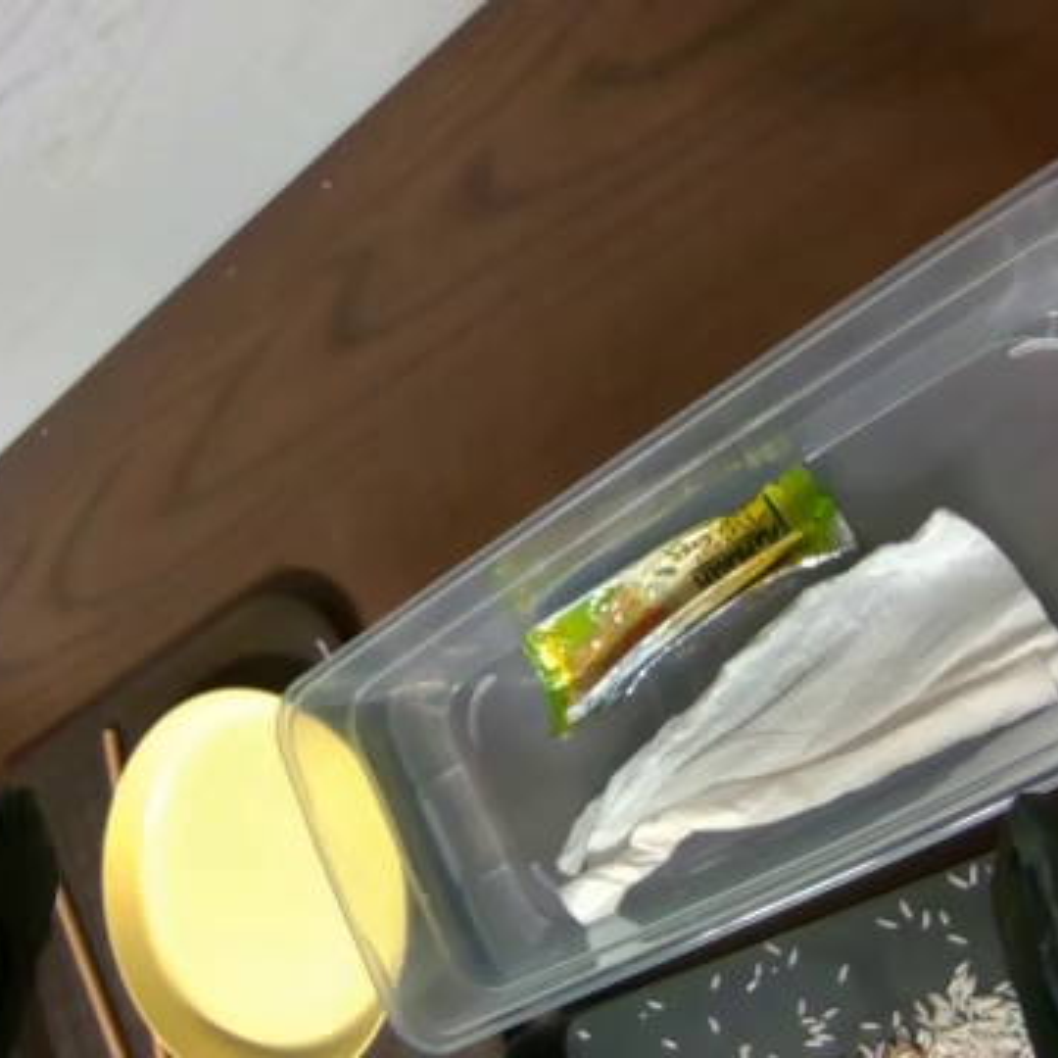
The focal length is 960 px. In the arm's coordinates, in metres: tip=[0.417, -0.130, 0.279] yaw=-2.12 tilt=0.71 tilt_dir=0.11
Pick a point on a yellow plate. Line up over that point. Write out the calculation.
Yellow plate: at (230, 938)
Spot straight below the gripper: (869, 704)
Error right in the image ≈ -0.306 m
Error up in the image ≈ -0.130 m
Image right, in the arm's axes = (cos(yaw), sin(yaw)) = (cos(-2.12), sin(-2.12)) = (-0.522, -0.853)
Image up, in the arm's axes = (-sin(yaw), cos(yaw)) = (0.853, -0.522)
Move = error right * image right + error up * image up = -0.306 * (-0.522, -0.853) + (-0.130) * (0.853, -0.522) = (0.049, 0.329) m
New position = tip + move = (0.417, -0.130) + (0.049, 0.329) = (0.466, 0.199) m
Distance to move = sqrt(0.049^2 + 0.329^2) = 0.333 m
Lined up already (within 0.02 m)? 0.333 >= 0.02, so no
